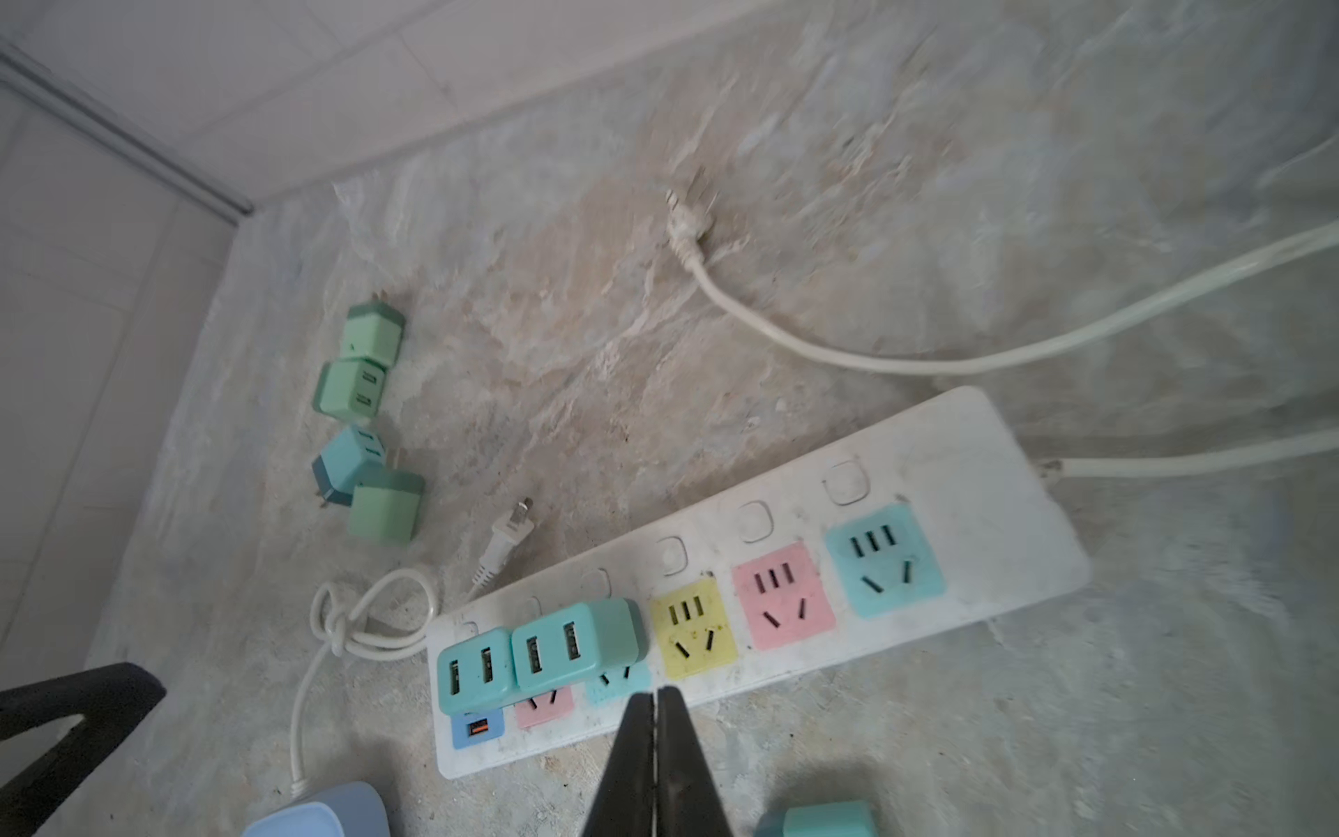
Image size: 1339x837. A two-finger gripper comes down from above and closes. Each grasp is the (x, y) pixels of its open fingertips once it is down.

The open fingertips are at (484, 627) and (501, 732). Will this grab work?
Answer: Yes

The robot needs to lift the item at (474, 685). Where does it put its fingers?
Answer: [[543, 598], [561, 718]]

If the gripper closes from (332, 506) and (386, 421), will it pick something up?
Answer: Yes

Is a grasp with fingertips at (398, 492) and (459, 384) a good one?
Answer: No

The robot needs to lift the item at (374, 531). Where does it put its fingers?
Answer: [[344, 529], [415, 439]]

